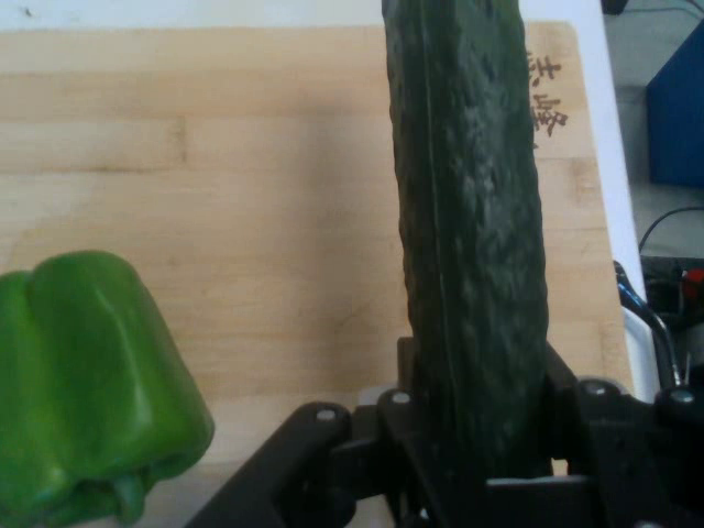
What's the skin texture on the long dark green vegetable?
bumpy, with lengthwise ridges

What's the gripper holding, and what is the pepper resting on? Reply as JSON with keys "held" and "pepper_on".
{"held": "cucumber", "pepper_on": "cutting board"}

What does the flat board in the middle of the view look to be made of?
light wood or bamboo

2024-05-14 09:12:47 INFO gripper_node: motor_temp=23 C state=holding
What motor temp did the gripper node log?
23 C

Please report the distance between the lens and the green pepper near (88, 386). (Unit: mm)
195

